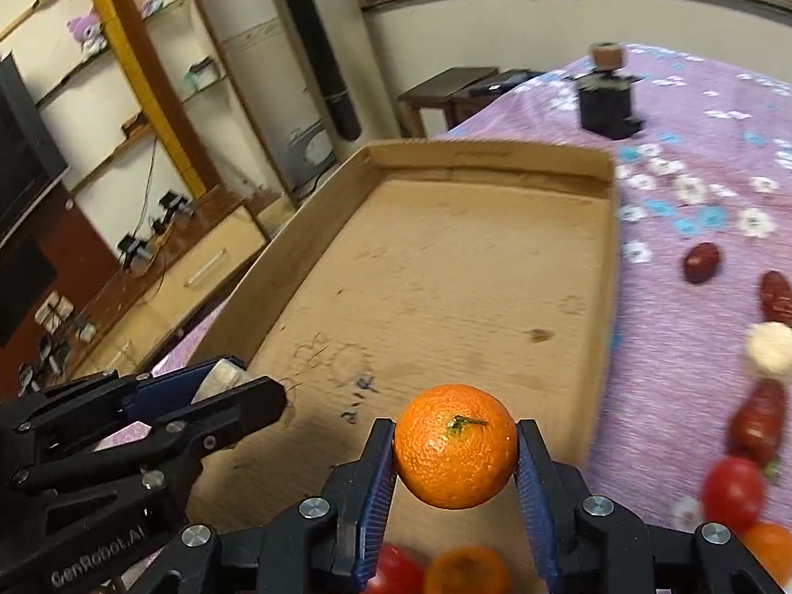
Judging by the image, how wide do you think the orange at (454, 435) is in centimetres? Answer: Maybe 3.4 cm.
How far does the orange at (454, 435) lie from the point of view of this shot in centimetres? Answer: I'd say 10.1 cm.
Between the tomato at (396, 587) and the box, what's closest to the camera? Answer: The closer one is the tomato.
